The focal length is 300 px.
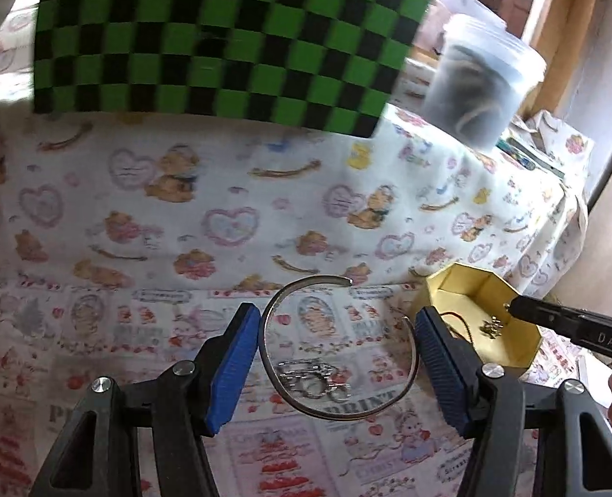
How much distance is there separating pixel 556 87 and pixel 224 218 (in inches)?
20.24

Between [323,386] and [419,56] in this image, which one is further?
[419,56]

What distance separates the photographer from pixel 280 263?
222mm

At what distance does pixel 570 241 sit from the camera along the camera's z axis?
1.095 ft

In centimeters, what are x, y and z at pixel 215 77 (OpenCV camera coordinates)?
(-3.8, -6.8, 10.3)

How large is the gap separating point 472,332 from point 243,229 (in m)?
0.224

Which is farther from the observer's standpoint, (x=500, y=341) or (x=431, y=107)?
(x=500, y=341)

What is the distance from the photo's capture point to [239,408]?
0.522 feet

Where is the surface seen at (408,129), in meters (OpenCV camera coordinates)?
(0.067, -0.079, 0.179)

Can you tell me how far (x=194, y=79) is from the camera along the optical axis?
10.2 centimetres

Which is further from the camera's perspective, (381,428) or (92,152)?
(381,428)

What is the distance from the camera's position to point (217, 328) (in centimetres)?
19.7

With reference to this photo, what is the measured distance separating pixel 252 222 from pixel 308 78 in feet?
0.329

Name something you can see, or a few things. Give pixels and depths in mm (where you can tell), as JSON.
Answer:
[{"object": "worktop", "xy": [141, 209], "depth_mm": 158}, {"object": "open silver bangle", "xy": [331, 416]}]

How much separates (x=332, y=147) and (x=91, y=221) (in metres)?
0.155

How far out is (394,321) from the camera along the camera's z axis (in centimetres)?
24.4

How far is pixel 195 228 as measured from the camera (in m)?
0.180

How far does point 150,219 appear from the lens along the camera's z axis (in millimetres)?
165
